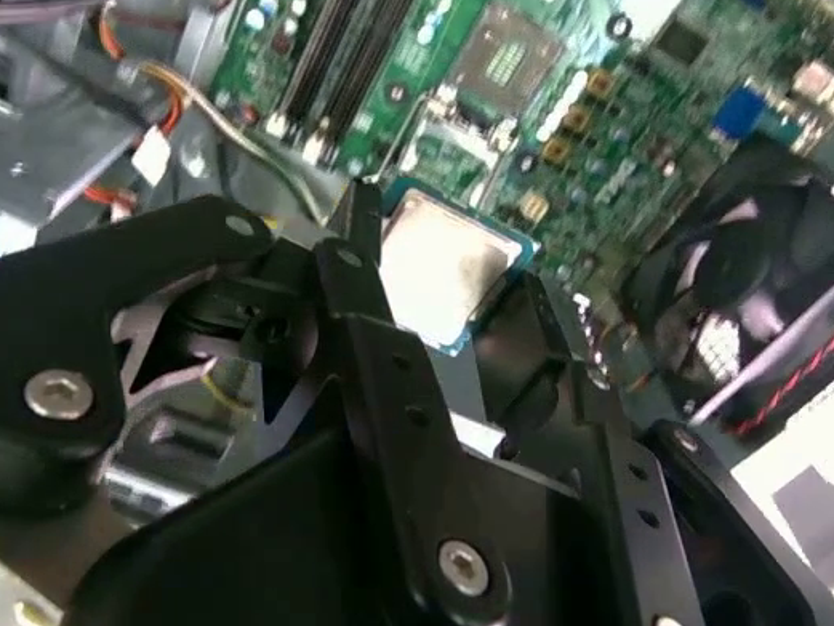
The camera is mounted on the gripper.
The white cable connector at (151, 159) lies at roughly 250 millimeters from the camera.
